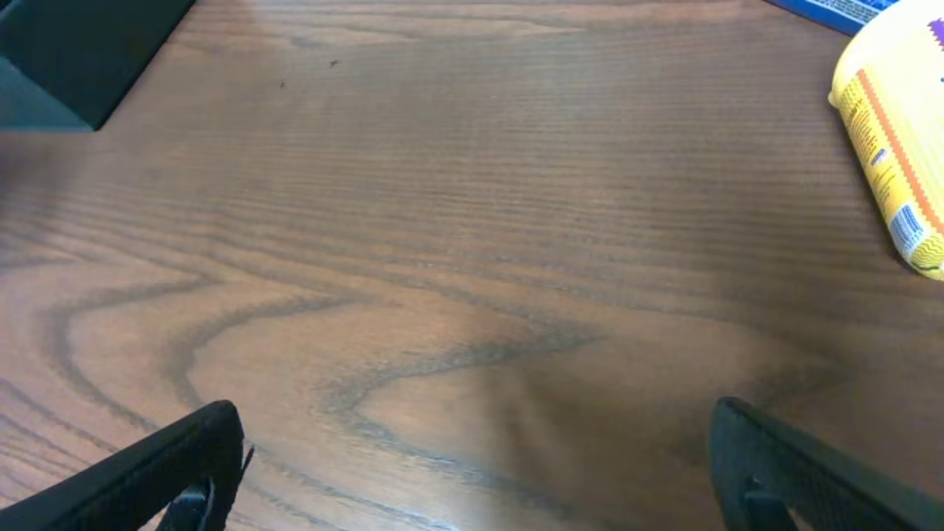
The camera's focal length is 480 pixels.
the container seen at (887, 96) target offset from the fingertips = Right: 0.143 metres; up: 0.056 metres; forward: 0.100 metres
